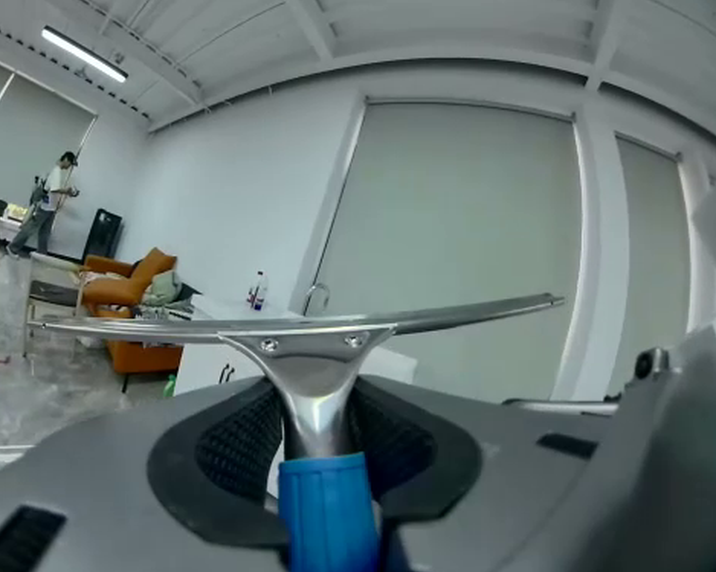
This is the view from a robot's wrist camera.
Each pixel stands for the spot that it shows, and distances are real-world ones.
point column 93, row 276–point column 422, row 247 distance: 2.99m
point column 130, row 351 compared to point column 93, row 276, nearer: point column 130, row 351
real distance point column 298, row 176 to point column 179, row 147: 2.34m
point column 179, row 147 depth value: 2.17m
point column 422, row 247 distance to camera: 1.37m
camera range to point column 298, row 176: 1.47m
point column 196, row 199 depth (from camera): 1.84m
